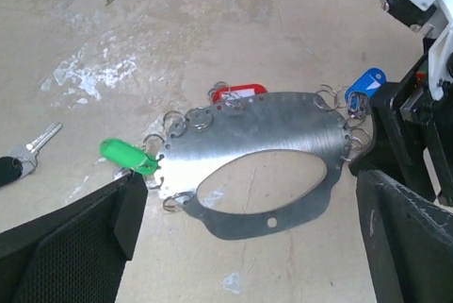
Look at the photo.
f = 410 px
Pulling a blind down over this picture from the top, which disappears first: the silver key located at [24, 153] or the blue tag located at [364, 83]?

the blue tag

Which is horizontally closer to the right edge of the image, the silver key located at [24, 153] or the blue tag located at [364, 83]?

the blue tag

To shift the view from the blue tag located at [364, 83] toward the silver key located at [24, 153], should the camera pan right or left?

left

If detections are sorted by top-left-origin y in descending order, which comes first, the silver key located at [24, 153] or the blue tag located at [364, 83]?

the silver key

